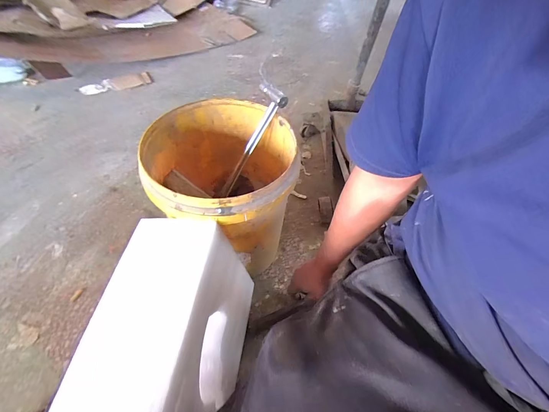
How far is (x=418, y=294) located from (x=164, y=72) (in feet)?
4.90

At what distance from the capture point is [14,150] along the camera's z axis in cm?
103.3

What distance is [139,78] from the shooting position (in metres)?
1.37

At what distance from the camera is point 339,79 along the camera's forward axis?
1.41m

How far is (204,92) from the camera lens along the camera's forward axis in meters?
1.35

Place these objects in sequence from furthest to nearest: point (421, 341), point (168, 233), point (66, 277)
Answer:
point (66, 277)
point (168, 233)
point (421, 341)

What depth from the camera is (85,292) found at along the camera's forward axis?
711mm

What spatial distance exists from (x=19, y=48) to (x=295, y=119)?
1.24 m

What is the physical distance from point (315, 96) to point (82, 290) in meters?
1.20

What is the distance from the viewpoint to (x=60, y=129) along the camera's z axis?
1125mm

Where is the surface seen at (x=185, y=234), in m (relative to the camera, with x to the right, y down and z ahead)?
(-0.154, 0.049, 0.484)

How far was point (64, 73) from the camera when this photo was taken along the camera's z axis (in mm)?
1341

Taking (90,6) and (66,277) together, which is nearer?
(66,277)

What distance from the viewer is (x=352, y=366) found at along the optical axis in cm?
29.8

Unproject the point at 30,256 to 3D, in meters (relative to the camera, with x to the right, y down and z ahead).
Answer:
(-0.673, 0.140, 0.772)

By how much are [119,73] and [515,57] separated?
1667 mm

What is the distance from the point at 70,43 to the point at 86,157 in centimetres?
75.7

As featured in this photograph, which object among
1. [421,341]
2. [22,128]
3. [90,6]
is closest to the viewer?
[421,341]

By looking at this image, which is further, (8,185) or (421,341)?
(8,185)

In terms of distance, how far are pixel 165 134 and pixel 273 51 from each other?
1.18 m

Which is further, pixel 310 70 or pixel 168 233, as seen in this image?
pixel 310 70

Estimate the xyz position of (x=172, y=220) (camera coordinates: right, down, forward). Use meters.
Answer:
(-0.181, 0.026, 0.497)

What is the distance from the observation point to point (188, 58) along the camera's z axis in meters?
1.51
